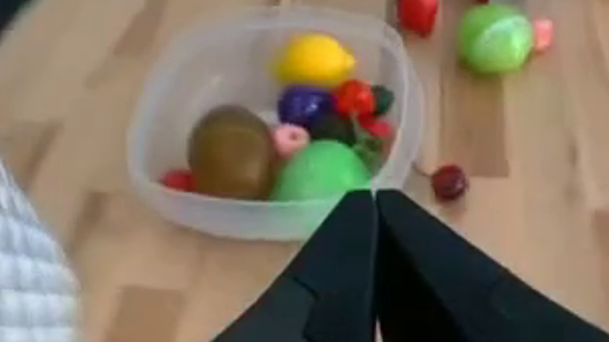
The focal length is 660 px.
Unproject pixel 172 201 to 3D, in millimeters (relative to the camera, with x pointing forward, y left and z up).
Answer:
(371, 73, -16)

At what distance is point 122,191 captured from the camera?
42.2cm

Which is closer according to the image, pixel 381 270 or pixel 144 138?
pixel 381 270

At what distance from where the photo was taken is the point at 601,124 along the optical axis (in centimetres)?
41.4

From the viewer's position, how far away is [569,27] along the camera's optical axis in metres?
0.47

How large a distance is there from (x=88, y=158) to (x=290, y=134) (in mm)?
146

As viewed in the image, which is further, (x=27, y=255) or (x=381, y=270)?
(x=27, y=255)

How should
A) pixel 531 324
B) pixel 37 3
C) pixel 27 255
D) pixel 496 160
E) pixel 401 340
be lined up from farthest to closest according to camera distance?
pixel 37 3
pixel 496 160
pixel 27 255
pixel 401 340
pixel 531 324

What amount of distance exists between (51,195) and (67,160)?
0.092 ft

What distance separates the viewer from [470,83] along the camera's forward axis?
44.8cm

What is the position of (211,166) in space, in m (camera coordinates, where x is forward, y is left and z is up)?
(0.376, 0.053, 0.003)

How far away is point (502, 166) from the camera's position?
40.2 centimetres

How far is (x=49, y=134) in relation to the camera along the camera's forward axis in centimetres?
45.8

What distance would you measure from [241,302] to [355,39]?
0.18 meters

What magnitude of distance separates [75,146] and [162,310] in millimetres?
146

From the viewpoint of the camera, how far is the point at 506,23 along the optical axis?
1.398ft

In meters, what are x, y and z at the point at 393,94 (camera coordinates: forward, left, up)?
(0.402, -0.055, 0.048)

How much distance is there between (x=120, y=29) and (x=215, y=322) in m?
0.27

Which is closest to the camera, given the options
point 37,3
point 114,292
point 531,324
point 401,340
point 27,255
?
point 531,324

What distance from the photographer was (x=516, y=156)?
0.41 metres

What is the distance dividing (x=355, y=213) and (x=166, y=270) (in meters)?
0.30

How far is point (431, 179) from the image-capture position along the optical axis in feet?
1.29
